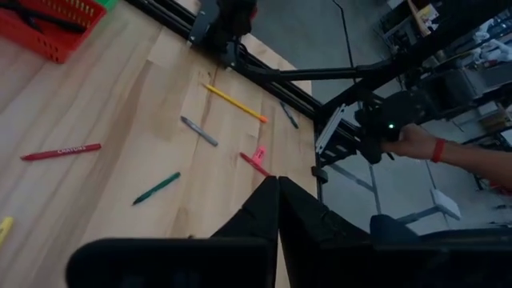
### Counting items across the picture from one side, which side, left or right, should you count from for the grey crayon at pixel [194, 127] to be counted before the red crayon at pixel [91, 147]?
Right

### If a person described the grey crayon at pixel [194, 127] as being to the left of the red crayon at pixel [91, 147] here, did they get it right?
No

